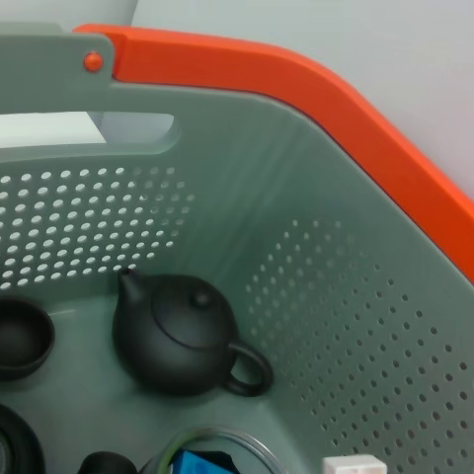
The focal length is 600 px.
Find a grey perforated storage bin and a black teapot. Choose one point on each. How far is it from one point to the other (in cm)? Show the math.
Grey perforated storage bin: pixel (279, 193), depth: about 35.0 cm
Black teapot: pixel (177, 341), depth: about 34.9 cm
Gap in the image plane: about 10.6 cm
Depth gap = 35.0 - 34.9 = 0.1 cm
Distance = sqrt(gap in the image plane^2 + depth gap^2) = sqrt(10.6^2 + 0.1^2) = 10.6 cm
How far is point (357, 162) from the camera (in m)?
0.306
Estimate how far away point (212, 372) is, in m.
0.361
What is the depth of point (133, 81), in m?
0.284
